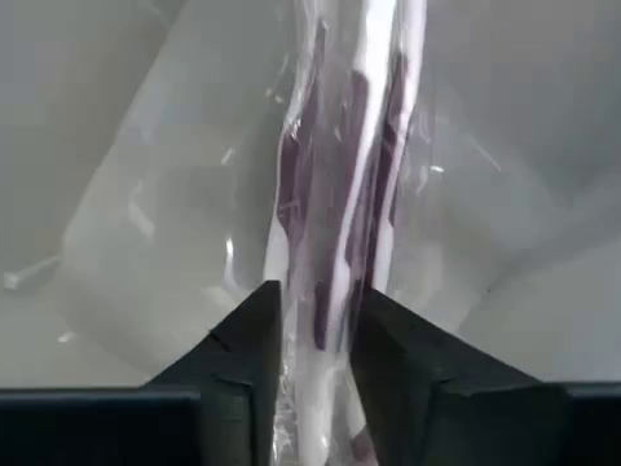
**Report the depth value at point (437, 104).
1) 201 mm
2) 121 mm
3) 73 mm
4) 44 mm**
2)

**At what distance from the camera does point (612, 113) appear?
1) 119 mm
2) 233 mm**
1)

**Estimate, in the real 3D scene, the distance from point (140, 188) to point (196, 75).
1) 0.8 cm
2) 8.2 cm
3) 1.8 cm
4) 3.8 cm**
4)

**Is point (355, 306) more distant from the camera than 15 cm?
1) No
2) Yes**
1)

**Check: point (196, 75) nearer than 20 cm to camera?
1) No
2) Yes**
2)

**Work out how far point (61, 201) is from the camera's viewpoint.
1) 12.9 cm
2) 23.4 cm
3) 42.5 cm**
1)

